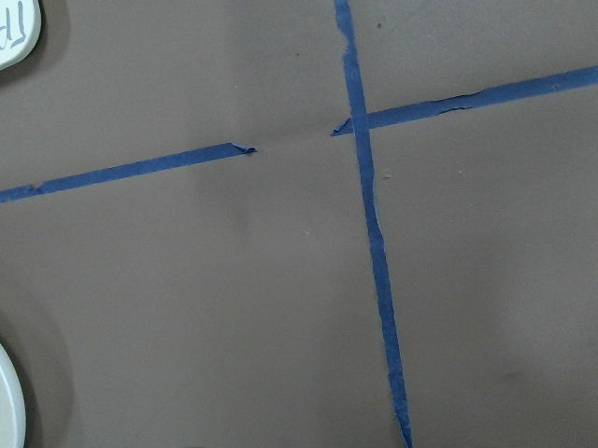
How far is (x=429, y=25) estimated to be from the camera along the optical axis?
264 millimetres

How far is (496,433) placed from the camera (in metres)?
0.27

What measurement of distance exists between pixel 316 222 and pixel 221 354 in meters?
0.12

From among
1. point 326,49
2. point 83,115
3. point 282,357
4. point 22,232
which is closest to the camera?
point 326,49

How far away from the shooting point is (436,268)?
27.4cm

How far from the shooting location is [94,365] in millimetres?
348

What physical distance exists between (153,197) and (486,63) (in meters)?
0.24

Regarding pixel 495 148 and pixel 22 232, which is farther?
pixel 22 232

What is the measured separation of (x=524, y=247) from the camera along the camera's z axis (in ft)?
0.85

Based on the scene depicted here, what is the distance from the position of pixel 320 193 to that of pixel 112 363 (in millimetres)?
216

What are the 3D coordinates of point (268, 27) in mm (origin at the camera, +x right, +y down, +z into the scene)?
(-21, -131, 289)

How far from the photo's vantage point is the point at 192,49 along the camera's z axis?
0.999ft

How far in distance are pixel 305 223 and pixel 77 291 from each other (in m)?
0.20

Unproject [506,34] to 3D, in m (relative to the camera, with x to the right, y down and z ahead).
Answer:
(0.122, -0.111, 0.253)

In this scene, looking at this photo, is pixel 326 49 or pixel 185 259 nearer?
pixel 326 49

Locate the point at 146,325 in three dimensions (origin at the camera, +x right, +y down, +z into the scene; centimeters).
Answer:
(-11.9, 7.9, 33.3)

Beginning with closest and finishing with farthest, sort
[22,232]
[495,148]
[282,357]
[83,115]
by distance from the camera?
[495,148] → [282,357] → [83,115] → [22,232]

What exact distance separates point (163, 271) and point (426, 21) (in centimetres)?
24.8

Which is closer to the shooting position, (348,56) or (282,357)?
(348,56)

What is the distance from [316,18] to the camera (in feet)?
0.92

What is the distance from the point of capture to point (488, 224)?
26.4 centimetres

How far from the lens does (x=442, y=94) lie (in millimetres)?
265

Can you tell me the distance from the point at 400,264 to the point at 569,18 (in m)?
0.17
